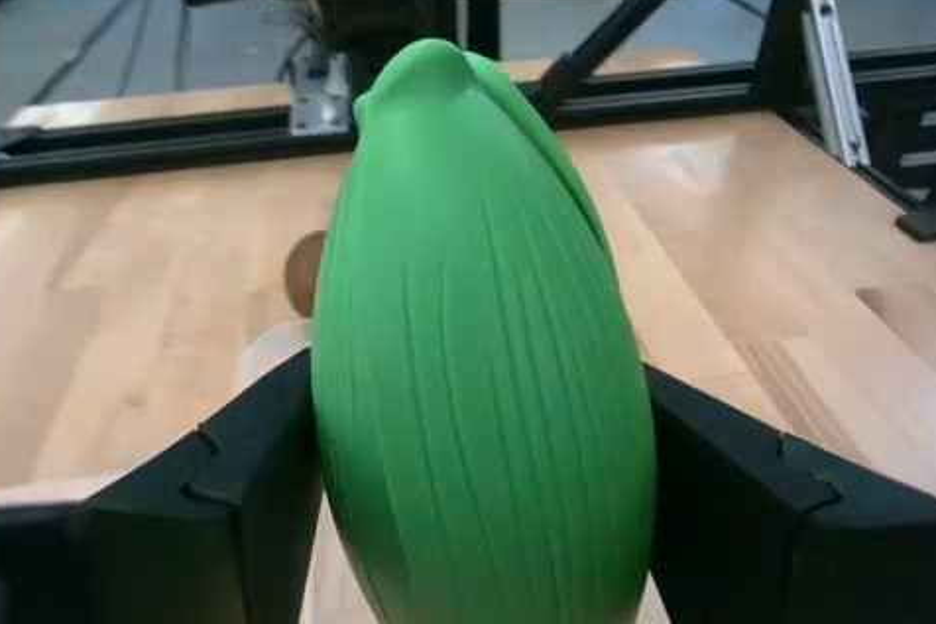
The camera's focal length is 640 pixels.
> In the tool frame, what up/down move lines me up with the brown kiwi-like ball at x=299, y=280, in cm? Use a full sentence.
For the arm to point straight at the brown kiwi-like ball at x=299, y=280, its up/down shift in the gripper frame is 7.2 centimeters down.
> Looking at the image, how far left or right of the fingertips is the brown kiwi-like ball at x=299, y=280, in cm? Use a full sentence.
The lateral offset of the brown kiwi-like ball at x=299, y=280 from the gripper fingertips is 8.0 centimeters to the left.
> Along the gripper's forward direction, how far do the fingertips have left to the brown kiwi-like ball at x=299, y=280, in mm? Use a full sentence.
Only counting the approach direction, the brown kiwi-like ball at x=299, y=280 is forward of the fingertip plane by 247 millimeters.
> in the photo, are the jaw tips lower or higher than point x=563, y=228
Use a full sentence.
The jaw tips are lower in the photo.
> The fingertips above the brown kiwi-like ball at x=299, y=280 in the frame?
No.
